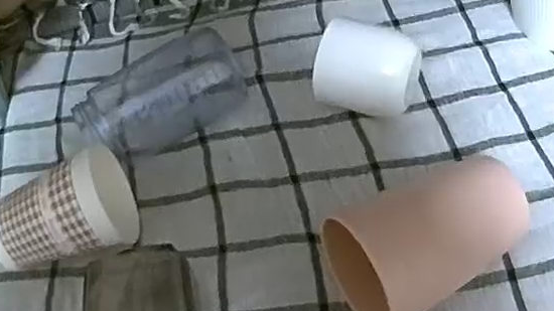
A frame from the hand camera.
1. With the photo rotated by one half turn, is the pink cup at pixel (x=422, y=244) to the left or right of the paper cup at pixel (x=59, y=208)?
Left
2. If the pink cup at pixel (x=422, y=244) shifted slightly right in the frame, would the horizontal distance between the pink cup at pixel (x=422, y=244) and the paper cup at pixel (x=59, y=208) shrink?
No
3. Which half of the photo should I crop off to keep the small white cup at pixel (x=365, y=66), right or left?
Left
